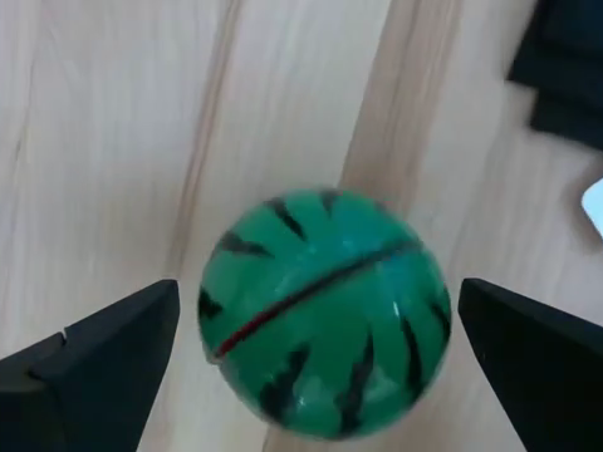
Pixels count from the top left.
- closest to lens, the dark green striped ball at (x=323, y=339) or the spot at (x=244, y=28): dark green striped ball at (x=323, y=339)
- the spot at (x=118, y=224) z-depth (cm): 12.1
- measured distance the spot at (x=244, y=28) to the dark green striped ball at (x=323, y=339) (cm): 8.7
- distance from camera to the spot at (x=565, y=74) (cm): 12.5
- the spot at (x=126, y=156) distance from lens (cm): 11.7
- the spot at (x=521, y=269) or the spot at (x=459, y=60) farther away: spot at (x=521, y=269)
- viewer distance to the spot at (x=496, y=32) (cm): 12.5
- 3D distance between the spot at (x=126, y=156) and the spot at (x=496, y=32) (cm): 11.7
